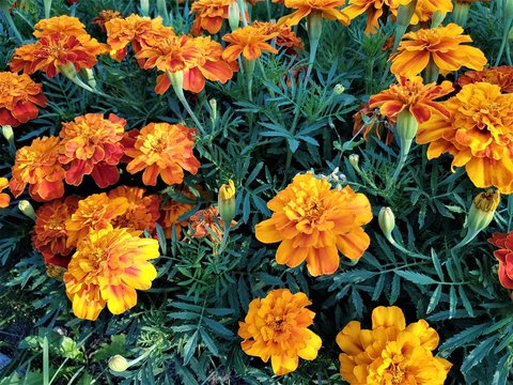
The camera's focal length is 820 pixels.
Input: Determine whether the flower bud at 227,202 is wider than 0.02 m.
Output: No.
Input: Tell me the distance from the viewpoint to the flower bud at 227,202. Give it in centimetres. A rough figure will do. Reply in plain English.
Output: Relative to the camera, the flower bud at 227,202 sits at a depth of 43 cm.
